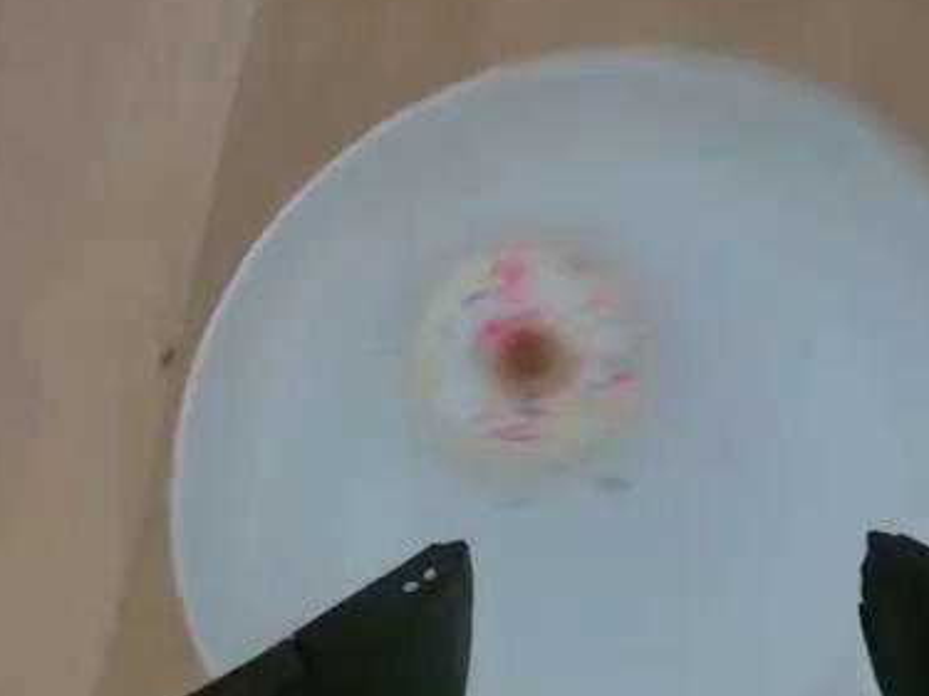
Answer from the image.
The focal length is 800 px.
* **required lateral move for the white donut:** left
* **the white plate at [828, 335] lateral offset from jaws:** right 4.8 centimeters
* **forward reach from the fingertips to the white donut:** 8.0 centimeters
* **fingertip plane to the white plate:** 9.2 centimeters
